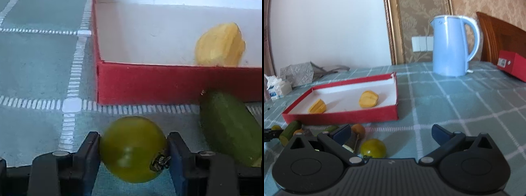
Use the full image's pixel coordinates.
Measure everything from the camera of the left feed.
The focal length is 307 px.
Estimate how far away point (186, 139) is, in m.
0.187
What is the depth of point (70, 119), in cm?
19.1
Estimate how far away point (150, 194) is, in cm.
15.0
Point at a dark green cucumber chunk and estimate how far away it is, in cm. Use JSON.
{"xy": [233, 127], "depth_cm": 15.8}
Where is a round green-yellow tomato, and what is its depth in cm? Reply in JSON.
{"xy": [134, 148], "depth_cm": 13.0}
